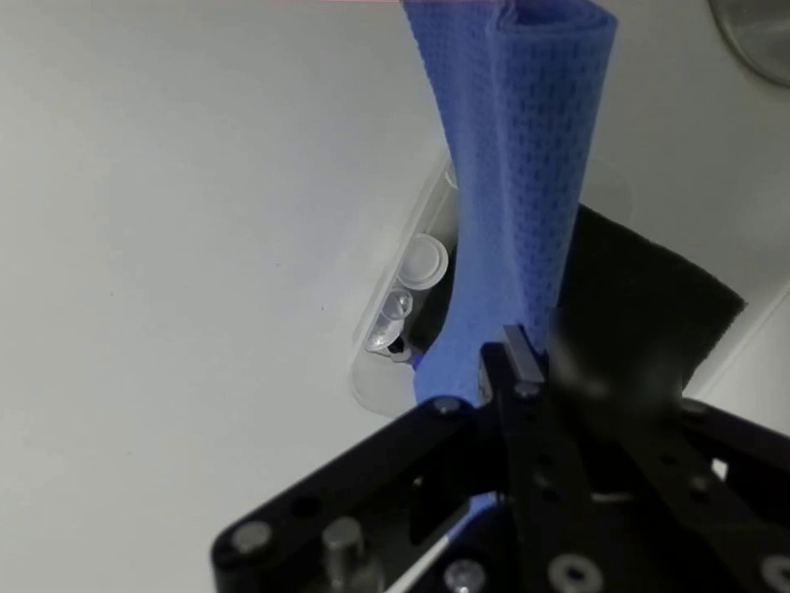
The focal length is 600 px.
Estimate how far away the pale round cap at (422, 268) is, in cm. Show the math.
Physical size ~ 3.1 cm
Edge pixels: (413, 290), (435, 238)
Size in pixels = sqrt((435 - 413)**2 + (290 - 238)**2) = 56 px
Distance = focal length * physical size / size in pixels = 600 * 3.1 / 56 = 33.2 cm
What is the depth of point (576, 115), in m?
0.14
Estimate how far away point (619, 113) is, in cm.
35.4
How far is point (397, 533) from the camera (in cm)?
10.5
